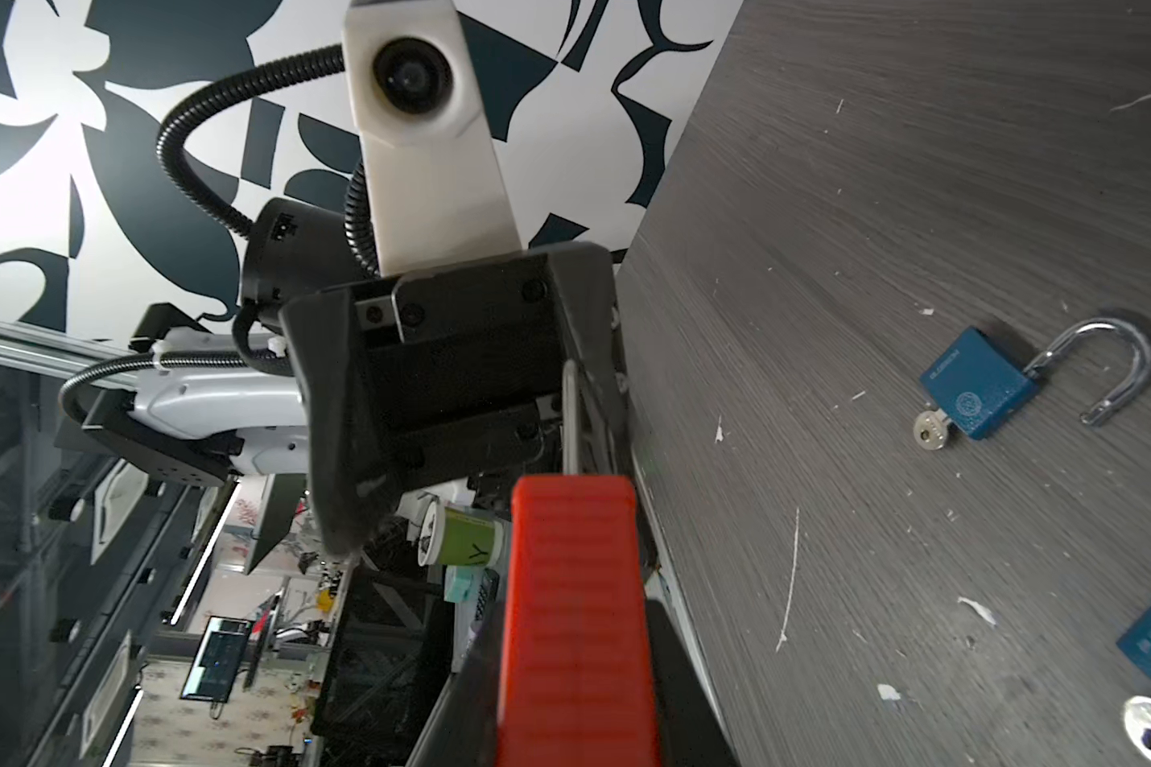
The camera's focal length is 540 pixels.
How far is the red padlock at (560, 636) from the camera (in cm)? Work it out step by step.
True size ≈ 1.9 cm
Edges: (503, 636), (648, 636)
Size in the image = 648 - 503 = 145 px
Depth = focal length × true size / size in the image = 540 × 1.9 / 145 = 7.1 cm
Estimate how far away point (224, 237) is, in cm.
67.6
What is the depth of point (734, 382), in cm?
42.5
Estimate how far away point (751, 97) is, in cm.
51.2
